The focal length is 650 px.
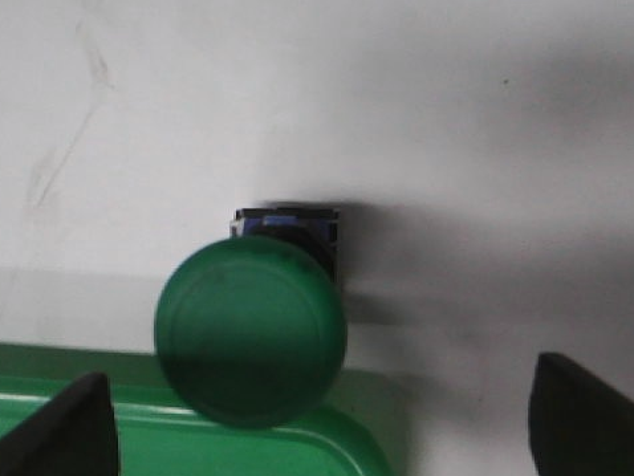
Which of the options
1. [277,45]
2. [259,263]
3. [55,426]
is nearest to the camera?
[55,426]

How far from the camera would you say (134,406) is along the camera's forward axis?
184 mm

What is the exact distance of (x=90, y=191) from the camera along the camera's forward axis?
20.4 centimetres

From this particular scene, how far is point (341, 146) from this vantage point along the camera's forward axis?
19.7cm

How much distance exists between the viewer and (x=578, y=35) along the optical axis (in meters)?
0.188

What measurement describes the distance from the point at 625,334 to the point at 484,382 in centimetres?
4.4

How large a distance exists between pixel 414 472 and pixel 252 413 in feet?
0.320

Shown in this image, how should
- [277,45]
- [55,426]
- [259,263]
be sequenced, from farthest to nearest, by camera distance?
[277,45]
[259,263]
[55,426]

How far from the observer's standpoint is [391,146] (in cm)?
19.6

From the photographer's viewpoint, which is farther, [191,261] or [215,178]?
[215,178]

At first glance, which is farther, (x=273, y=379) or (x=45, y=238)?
(x=45, y=238)

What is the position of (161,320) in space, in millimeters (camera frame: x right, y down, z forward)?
(-31, 16, 130)

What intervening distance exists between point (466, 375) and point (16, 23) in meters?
0.175

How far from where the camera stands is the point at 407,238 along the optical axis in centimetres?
19.9

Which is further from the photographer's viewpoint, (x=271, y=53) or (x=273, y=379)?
(x=271, y=53)

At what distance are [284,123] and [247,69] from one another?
0.020 metres

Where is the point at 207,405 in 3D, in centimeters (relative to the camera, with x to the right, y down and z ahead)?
(-2.2, 3.3, 13.0)

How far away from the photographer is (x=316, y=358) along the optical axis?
0.127 meters

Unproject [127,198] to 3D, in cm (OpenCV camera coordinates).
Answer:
(-5.9, -1.2, 20.4)

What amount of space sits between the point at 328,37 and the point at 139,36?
2.25 inches

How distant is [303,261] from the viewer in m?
0.128

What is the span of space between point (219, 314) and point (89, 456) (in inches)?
1.45

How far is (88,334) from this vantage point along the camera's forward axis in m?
0.208
